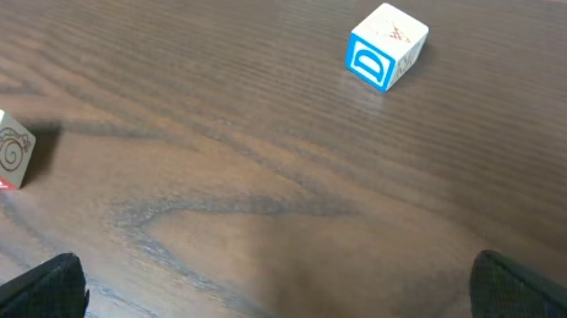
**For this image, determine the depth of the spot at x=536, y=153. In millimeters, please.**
The z-distance from the camera to the spot at x=536, y=153 is 207 mm.

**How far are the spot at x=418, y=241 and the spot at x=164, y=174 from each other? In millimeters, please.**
Straight-line distance, the spot at x=418, y=241 to the spot at x=164, y=174: 129 mm.

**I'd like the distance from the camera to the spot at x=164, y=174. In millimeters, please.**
The spot at x=164, y=174 sits 205 mm from the camera.

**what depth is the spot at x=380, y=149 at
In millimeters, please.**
Looking through the camera, the spot at x=380, y=149 is about 210 mm away.

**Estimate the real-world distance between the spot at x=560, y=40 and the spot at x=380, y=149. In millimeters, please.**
The spot at x=560, y=40 and the spot at x=380, y=149 sit about 138 mm from each other.

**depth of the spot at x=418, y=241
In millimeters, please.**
The scene depth at the spot at x=418, y=241 is 189 mm.

